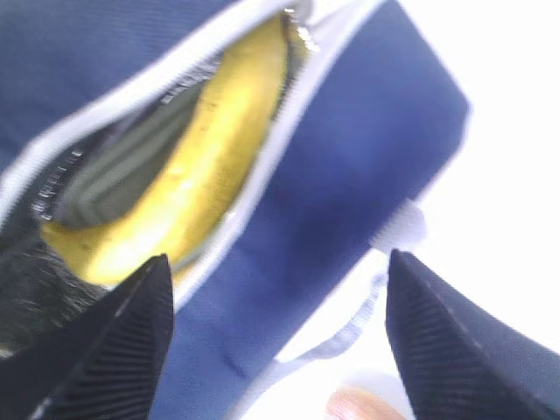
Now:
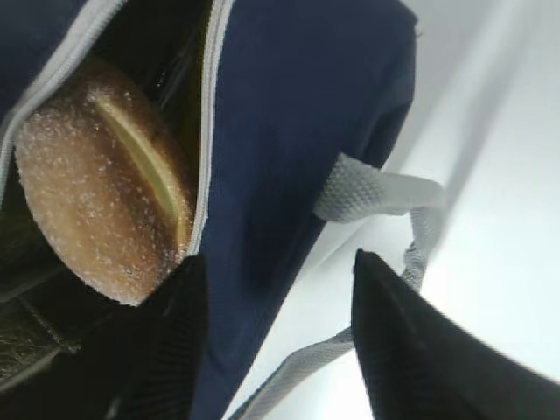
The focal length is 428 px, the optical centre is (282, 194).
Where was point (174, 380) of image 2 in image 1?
on the gripper
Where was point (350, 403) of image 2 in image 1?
out of view
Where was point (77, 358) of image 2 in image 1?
on the gripper
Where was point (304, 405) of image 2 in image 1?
out of view
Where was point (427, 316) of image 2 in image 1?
on the gripper
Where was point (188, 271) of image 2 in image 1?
on the gripper
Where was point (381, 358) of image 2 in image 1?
on the gripper
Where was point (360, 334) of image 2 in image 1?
on the gripper
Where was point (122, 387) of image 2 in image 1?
on the gripper
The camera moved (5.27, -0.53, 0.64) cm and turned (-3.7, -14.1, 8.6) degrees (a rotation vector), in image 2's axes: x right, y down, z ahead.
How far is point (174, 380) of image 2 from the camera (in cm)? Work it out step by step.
Same point in image 1: it moves with the camera, so can't triangulate
Depth by eye ≈ 8.8 cm
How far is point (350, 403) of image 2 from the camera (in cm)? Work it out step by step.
Same point in image 1: out of view, so can't triangulate
Depth by eye ≈ 31.0 cm
